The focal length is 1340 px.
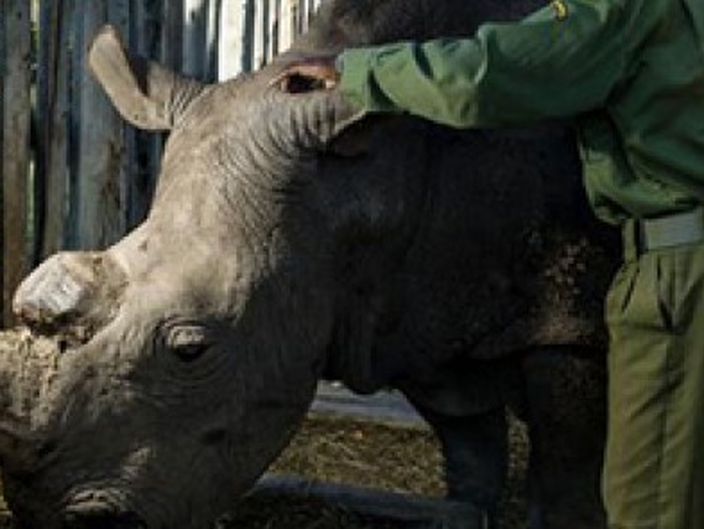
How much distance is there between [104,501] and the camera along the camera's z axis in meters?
3.05

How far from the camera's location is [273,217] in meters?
3.18

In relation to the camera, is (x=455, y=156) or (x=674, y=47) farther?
(x=455, y=156)

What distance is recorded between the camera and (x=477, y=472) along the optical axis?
171 inches

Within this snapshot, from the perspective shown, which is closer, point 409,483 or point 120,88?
point 120,88

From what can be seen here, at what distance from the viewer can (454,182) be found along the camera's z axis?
3.53 meters

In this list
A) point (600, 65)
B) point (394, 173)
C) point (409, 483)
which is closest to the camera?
point (600, 65)

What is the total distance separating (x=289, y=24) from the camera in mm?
9018

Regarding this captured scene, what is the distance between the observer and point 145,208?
6.13m

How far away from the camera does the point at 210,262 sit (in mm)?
3101

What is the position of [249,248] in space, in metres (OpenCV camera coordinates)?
(-0.24, -0.04, 3.15)

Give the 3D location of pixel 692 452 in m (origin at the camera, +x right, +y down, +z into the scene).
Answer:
(0.76, 0.42, 2.96)

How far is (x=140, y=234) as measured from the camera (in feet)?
10.3

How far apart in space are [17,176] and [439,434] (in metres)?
1.71

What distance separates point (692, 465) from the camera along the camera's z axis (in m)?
2.96

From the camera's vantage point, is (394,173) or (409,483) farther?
(409,483)

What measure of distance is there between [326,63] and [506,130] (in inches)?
25.4

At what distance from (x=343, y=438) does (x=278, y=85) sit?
3.19 meters

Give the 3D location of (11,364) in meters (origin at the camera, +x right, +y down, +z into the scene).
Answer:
(-0.73, 0.21, 2.95)

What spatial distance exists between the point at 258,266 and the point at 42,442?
615 millimetres

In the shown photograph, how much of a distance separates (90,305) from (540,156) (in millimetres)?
1267

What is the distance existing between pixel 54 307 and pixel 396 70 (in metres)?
0.90

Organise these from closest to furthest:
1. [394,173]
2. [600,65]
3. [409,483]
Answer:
1. [600,65]
2. [394,173]
3. [409,483]
